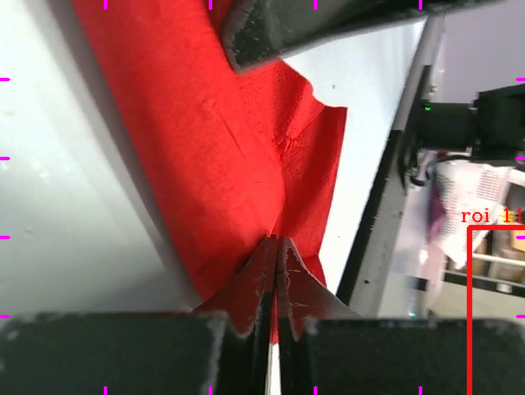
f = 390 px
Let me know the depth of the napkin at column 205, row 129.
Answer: 100 mm or so.
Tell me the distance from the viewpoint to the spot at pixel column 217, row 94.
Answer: Roughly 100 mm from the viewpoint.
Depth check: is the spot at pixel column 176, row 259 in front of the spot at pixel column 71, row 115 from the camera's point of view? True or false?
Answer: False
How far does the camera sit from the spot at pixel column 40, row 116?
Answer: The depth is 78 mm.
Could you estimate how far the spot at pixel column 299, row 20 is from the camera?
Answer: 103 mm from the camera.
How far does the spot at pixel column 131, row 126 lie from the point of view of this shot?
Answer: Close to 92 mm.
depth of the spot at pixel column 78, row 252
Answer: The camera is 89 mm from the spot at pixel column 78, row 252.
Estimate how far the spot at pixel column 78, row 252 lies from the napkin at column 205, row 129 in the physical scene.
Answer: About 42 mm apart.
